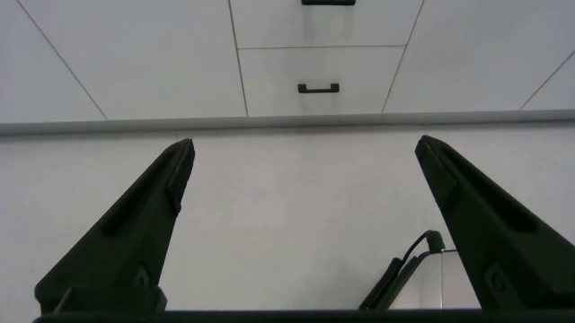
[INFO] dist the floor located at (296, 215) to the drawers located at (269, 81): 0.324 metres
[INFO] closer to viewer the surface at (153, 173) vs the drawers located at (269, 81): the surface at (153, 173)
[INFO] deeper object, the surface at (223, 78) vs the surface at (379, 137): the surface at (379, 137)
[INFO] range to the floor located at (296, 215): 0.703 metres
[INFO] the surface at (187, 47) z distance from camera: 0.599 metres
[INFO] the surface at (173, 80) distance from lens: 0.661 metres
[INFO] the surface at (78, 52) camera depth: 0.604 metres
